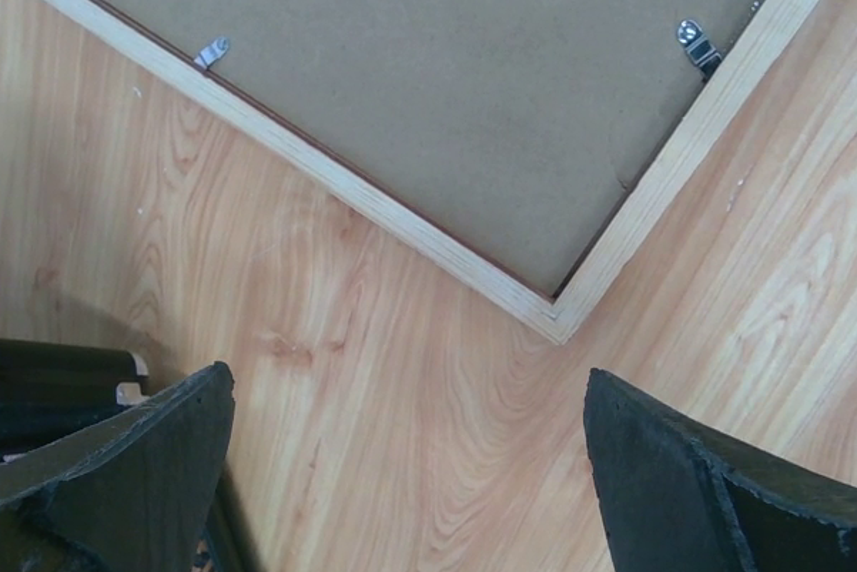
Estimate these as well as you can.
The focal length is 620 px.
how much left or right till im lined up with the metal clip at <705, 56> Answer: 11.0 cm to the right
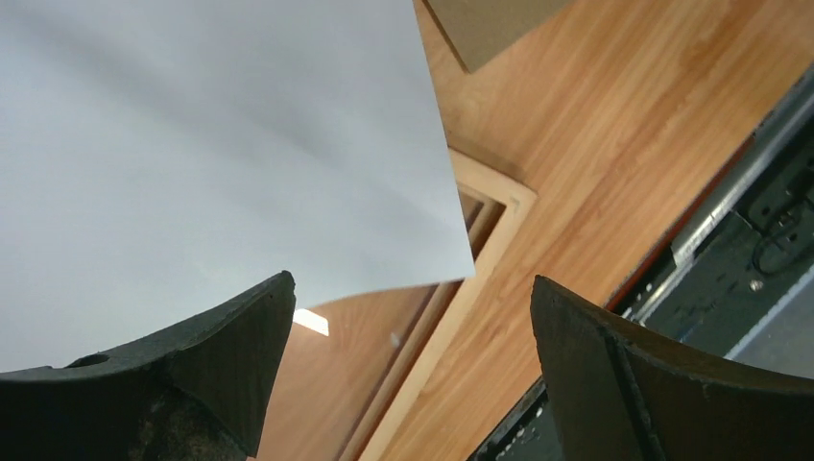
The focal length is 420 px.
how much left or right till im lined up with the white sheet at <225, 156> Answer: 9.5 cm to the left
